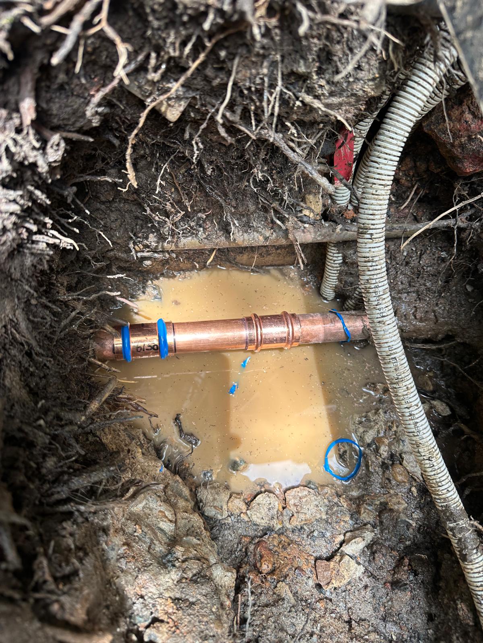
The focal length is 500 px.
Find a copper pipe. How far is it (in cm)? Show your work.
Pixel: (235, 334)
Edge pixels: (94, 344), (368, 324)
Size in the image = sqrt((368 - 94)**2 + (344 - 324)**2) = 275 px
Real size ~ 26.8 cm
Depth = focal length * real size / size in the image = 500 * 26.8 / 275 = 48.7 cm
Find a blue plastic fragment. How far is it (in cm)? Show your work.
Pixel: (357, 463)
Edge pixels: (343, 438), (343, 480)
Size in the image = 480 - 438 = 42 px
Real size ~ 4.1 cm
Depth = focal length * real size / size in the image = 500 * 4.1 / 42 = 48.8 cm
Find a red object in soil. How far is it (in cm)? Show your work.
Pixel: (344, 155)
Edge pixels: (339, 183), (346, 128)
Size in the image = sqrt((346 - 339)**2 + (183 - 128)**2) = 55 px
Real size ~ 4.7 cm
Depth = focal length * real size / size in the image = 500 * 4.7 / 55 = 42.7 cm
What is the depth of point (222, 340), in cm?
48.2
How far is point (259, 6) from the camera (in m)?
0.29
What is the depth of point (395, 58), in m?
0.33
